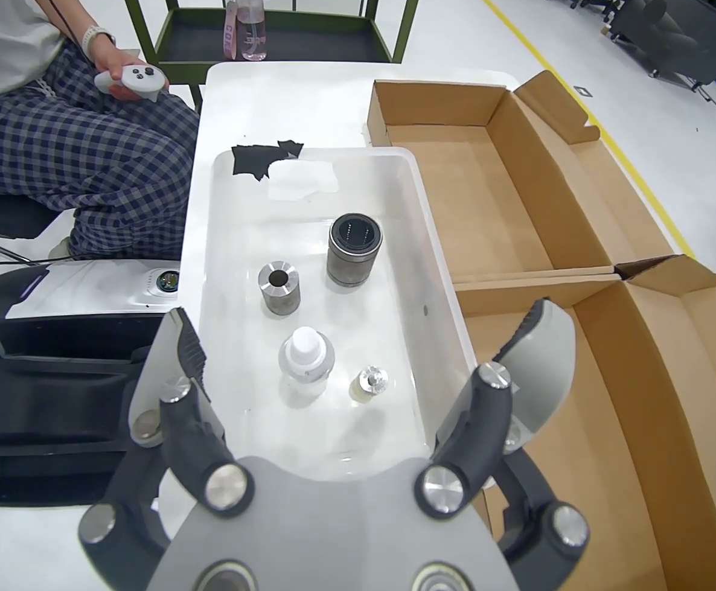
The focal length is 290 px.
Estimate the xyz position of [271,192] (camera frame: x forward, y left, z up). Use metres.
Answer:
(0.311, 0.098, 0.113)

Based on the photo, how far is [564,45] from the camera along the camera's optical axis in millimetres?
2311

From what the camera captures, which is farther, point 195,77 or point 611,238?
point 195,77

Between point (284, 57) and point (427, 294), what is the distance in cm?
96.5

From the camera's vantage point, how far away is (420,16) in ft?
6.796

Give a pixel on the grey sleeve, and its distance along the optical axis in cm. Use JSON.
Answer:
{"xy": [280, 288], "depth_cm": 26.6}

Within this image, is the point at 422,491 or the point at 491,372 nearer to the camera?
the point at 422,491

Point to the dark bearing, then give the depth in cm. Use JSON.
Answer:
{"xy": [354, 250], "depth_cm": 27.0}

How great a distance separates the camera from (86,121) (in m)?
0.401

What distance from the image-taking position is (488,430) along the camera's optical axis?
73mm

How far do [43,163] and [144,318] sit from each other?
29.2 centimetres

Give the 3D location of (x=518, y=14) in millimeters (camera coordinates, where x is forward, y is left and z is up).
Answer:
(2471, -1504, 2617)

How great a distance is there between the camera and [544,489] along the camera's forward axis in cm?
7.8

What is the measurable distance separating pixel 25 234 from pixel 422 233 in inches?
26.83

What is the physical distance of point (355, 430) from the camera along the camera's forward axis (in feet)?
0.896

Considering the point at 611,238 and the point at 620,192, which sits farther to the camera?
the point at 620,192

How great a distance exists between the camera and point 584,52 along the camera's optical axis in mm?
2334

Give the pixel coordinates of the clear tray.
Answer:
(236, 236)

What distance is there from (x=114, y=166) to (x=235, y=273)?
32.1cm

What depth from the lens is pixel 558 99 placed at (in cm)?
44.9
